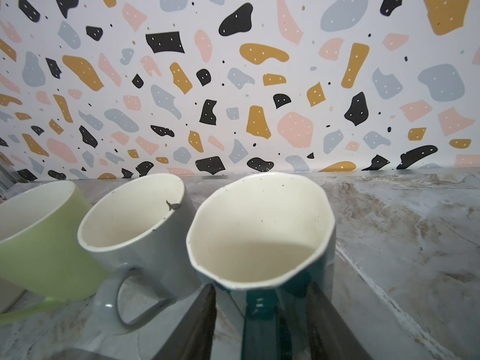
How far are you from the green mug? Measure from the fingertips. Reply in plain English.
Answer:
Something like 20.4 cm.
